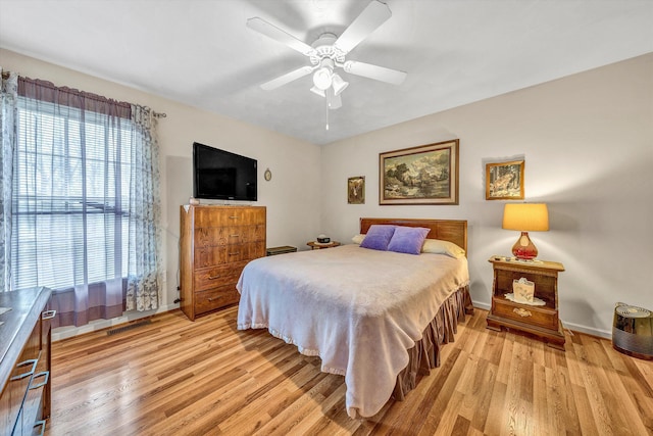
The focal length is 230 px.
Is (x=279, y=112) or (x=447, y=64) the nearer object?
(x=447, y=64)

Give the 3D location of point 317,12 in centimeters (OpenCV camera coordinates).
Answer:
(-6, -140, 159)

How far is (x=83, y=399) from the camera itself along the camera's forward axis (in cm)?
152

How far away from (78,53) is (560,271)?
4695mm

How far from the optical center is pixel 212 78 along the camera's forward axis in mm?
2381

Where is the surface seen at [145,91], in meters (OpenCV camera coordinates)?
(-2.08, -1.45, 2.66)

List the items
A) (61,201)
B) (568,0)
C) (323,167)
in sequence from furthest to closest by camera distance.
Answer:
(323,167) → (61,201) → (568,0)

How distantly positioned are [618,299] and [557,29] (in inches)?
96.2

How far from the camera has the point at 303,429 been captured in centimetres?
132

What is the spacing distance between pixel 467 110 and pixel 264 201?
3186mm

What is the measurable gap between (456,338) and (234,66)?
3394 millimetres

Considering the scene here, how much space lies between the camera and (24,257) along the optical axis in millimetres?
1992

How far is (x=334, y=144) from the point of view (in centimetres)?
455

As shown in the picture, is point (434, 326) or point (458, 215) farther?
point (458, 215)

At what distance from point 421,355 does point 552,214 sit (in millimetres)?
2105

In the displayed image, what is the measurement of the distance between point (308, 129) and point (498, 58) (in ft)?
8.41

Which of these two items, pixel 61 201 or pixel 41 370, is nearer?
pixel 41 370

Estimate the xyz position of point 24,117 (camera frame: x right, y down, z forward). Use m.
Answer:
(-2.59, -0.86, 1.99)

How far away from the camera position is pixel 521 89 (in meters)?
2.61

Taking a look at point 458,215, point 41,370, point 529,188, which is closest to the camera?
point 41,370

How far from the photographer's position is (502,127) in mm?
2740

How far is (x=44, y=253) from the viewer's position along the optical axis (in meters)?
2.08

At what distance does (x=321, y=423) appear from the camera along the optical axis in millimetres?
1365
